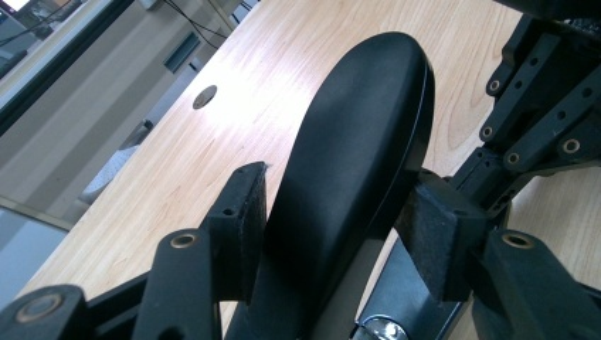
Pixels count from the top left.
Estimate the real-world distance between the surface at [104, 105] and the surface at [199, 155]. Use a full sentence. The vector from the surface at [104, 105] to the surface at [199, 155] has a length of 1151 millimeters.
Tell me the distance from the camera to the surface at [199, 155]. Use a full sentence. Relative to the camera, the surface at [199, 155] sits at a depth of 391 millimeters.
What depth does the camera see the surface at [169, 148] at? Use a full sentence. In camera coordinates, the surface at [169, 148] has a depth of 443 millimeters.
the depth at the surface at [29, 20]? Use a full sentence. Measured from the camera, the surface at [29, 20] is 1408 millimeters away.
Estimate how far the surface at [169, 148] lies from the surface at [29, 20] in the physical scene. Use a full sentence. The distance from the surface at [29, 20] to the surface at [169, 148] is 1577 millimeters.
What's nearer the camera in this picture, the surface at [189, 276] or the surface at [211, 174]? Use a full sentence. Between the surface at [189, 276] and the surface at [211, 174], the one that comes first in depth is the surface at [189, 276].
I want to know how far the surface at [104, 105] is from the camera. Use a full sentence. The distance between the lens and the surface at [104, 105] is 1276 millimeters.
